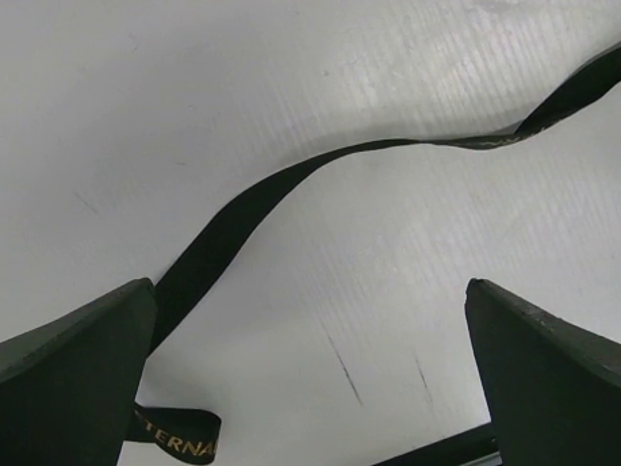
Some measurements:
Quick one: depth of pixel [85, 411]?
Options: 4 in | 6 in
4 in
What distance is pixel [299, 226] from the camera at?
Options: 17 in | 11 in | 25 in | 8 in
11 in
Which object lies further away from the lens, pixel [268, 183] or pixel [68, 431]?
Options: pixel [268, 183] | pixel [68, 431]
pixel [268, 183]
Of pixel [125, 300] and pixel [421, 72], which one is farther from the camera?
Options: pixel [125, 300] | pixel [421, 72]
pixel [421, 72]
